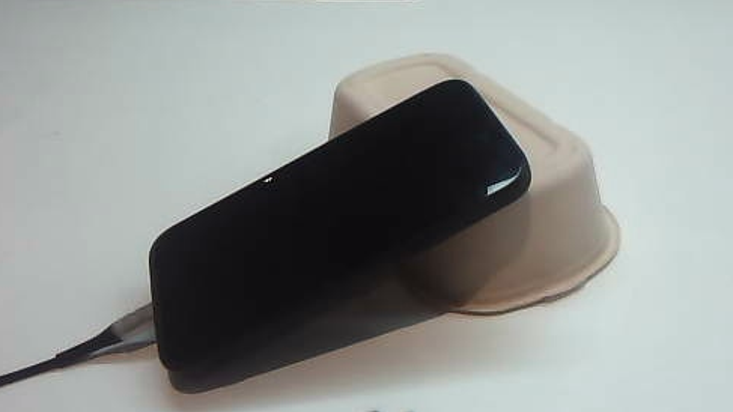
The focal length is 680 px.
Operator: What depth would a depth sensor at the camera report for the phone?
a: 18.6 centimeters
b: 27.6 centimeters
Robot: b
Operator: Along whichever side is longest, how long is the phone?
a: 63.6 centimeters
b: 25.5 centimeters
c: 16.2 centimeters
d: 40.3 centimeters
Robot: c
